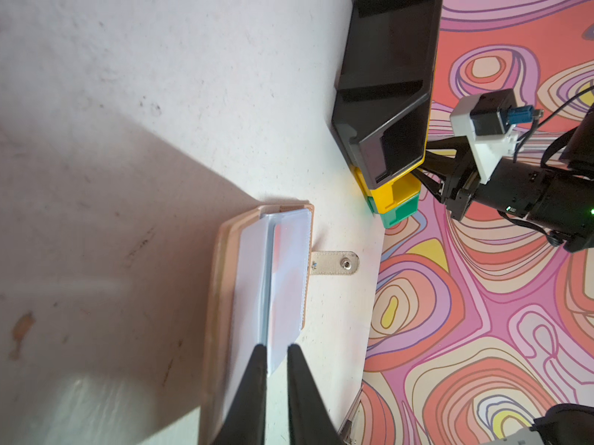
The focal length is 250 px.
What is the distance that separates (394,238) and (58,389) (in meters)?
0.851

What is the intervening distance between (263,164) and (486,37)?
2.079 ft

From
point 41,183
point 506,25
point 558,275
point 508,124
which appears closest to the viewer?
point 41,183

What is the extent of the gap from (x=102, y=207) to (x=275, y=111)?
0.330ft

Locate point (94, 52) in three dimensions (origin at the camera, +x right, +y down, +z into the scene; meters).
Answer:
(-0.053, -0.041, 0.060)

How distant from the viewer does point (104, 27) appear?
0.061 m

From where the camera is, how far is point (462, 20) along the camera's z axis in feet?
1.636

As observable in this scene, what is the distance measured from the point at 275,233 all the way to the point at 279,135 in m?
0.055

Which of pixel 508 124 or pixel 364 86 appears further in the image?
pixel 508 124

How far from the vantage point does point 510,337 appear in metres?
0.673

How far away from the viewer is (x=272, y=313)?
5.87 inches

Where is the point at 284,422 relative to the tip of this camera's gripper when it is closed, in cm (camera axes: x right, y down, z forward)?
(-0.4, 11.9, 13.1)

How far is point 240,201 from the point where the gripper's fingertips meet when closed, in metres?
0.068

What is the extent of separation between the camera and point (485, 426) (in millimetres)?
654

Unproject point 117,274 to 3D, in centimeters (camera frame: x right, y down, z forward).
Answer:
(-5.7, 1.5, 7.4)

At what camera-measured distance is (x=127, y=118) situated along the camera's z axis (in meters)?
0.069

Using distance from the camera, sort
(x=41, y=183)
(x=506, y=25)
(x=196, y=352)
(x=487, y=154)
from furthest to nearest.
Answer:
1. (x=506, y=25)
2. (x=487, y=154)
3. (x=196, y=352)
4. (x=41, y=183)

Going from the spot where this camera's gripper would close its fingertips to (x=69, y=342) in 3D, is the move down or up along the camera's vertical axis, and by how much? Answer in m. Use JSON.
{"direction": "up", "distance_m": 0.018}

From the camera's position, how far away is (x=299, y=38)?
155 mm

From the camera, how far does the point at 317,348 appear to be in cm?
28.9

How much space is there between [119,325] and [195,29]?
0.099 m

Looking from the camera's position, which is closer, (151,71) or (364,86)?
(151,71)

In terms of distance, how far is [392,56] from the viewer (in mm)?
218

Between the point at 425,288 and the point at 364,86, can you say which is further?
the point at 425,288

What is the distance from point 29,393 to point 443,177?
40.5 cm

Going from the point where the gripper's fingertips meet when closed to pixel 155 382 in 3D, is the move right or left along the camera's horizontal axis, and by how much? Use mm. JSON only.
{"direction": "left", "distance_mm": 48}

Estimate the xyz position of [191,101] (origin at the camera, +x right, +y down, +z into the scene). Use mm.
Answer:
(-39, -42, 87)
